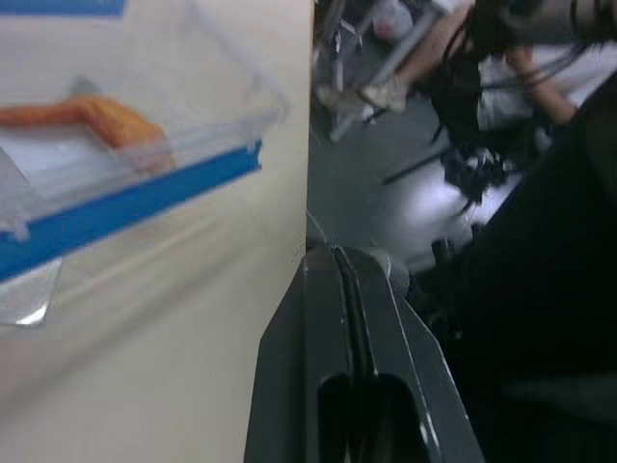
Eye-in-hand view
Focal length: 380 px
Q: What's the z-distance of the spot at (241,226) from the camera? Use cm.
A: approx. 30.4 cm
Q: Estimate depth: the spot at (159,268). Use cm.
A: approx. 25.4 cm
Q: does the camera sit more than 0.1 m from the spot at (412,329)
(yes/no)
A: no
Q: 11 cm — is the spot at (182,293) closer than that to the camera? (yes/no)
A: no
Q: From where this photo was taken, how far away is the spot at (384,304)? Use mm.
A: approx. 70 mm
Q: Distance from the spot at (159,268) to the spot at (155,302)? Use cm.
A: approx. 2.4 cm
